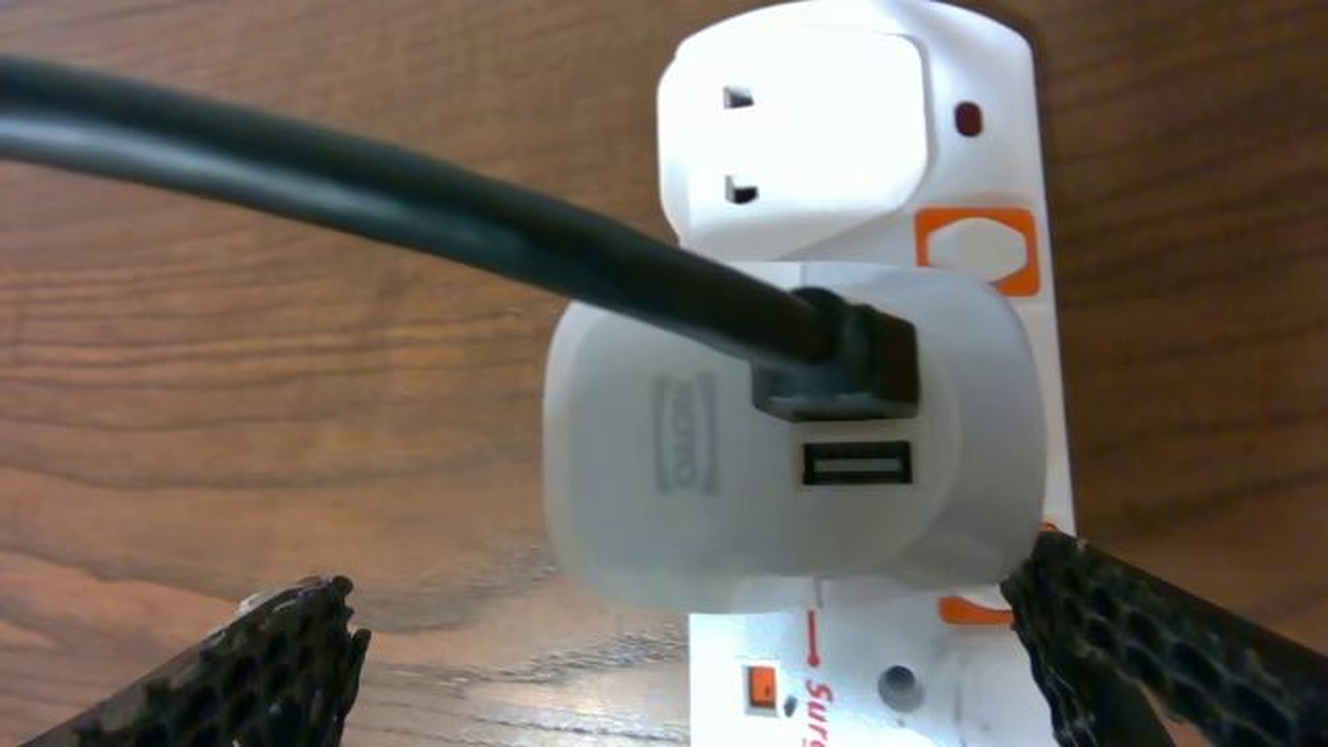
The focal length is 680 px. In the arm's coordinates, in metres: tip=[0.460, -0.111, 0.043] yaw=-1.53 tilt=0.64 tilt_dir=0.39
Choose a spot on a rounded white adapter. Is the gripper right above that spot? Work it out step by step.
Rounded white adapter: at (721, 505)
Going straight down, the gripper lands at: (656, 617)
Offset right in the image ≈ 0.011 m
Offset up in the image ≈ 0.017 m
Image right, in the arm's axes = (cos(yaw), sin(yaw)) = (cos(-1.53), sin(-1.53)) = (0.041, -0.999)
Image up, in the arm's axes = (-sin(yaw), cos(yaw)) = (0.999, 0.041)
Move = offset right × image right + offset up × image up = 0.011 × (0.041, -0.999) + 0.017 × (0.999, 0.041) = (0.017, -0.010) m
New position = tip + move = (0.460, -0.111) + (0.017, -0.010) = (0.477, -0.121) m
Distance to move = √(0.017² + (-0.010)²) = 0.01972 m
Lined up (within 0.02 m)? 0.01972 < 0.02, so yes
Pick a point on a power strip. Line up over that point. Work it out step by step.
Power strip: at (851, 148)
Going straight down, the gripper lands at: (656, 617)
Offset right in the image ≈ 0.030 m
Offset up in the image ≈ 0.077 m
Image right, in the arm's axes = (cos(yaw), sin(yaw)) = (cos(-1.53), sin(-1.53)) = (0.041, -0.999)
Image up, in the arm's axes = (-sin(yaw), cos(yaw)) = (0.999, 0.041)
Move = offset right × image right + offset up × image up = 0.030 × (0.041, -0.999) + 0.077 × (0.999, 0.041) = (0.078, -0.027) m
New position = tip + move = (0.460, -0.111) + (0.078, -0.027) = (0.538, -0.138) m
Distance to move = √(0.078² + (-0.027)²) = 0.083 m
Lined up to begin with (within 0.02 m)? 0.083 ≥ 0.02, so no
